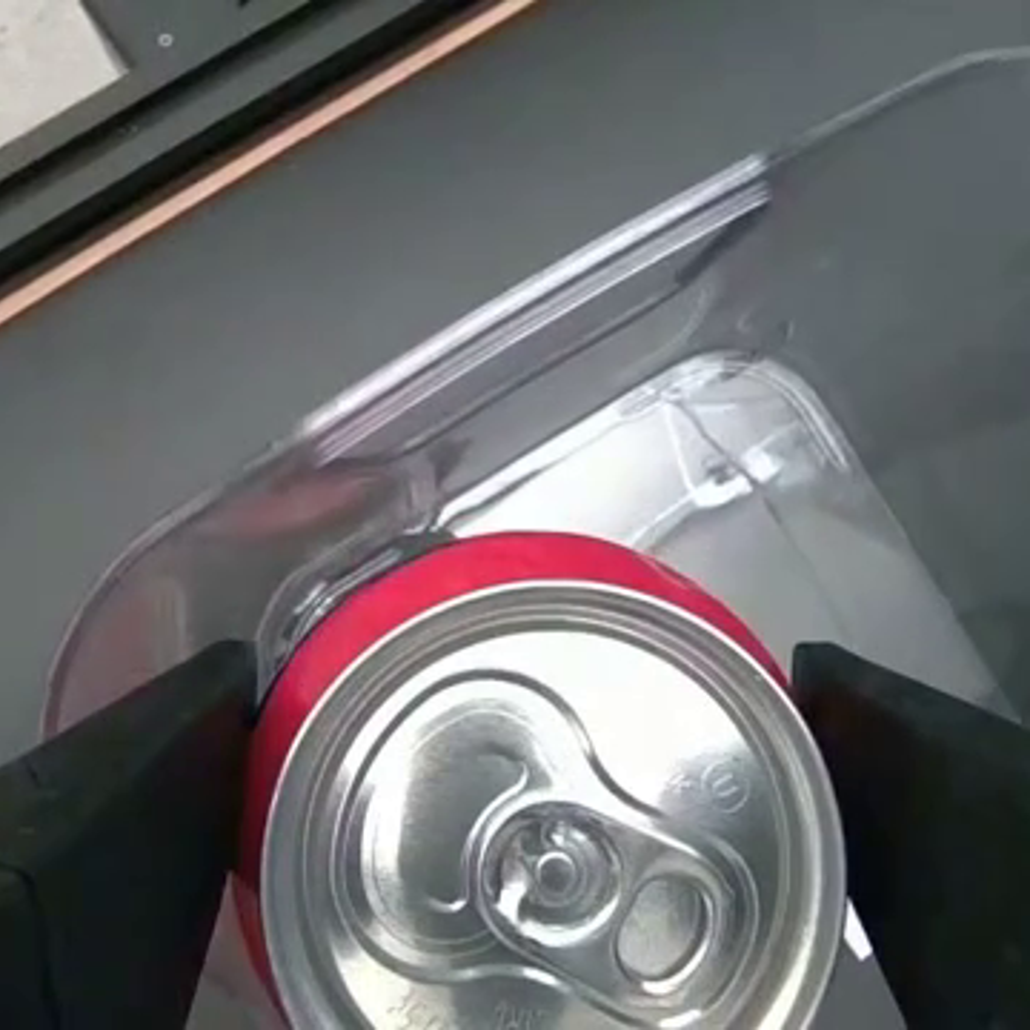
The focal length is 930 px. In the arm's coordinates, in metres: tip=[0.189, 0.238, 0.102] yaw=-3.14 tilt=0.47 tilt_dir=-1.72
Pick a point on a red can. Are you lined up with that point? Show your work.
Red can: pixel (530, 811)
Going straight down, the gripper lands at: (542, 686)
Error right in the image ~ -0.006 m
Error up in the image ~ -0.009 m
Image right, in the arm's axes = (cos(yaw), sin(yaw)) = (cos(-3.14), sin(-3.14)) = (-1.000, -0.002)
Image up, in the arm's axes = (-sin(yaw), cos(yaw)) = (0.002, -1.000)
Move = error right * image right + error up * image up = -0.006 * (-1.000, -0.002) + (-0.009) * (0.002, -1.000) = (0.006, 0.009) m
Goal = tip + move = (0.189, 0.238) + (0.006, 0.009) = (0.195, 0.247) m
Distance to move = sqrt(0.006**2 + 0.009**2) = 0.011 m
Lined up (within 0.02 m)? 0.011 < 0.02, so yes
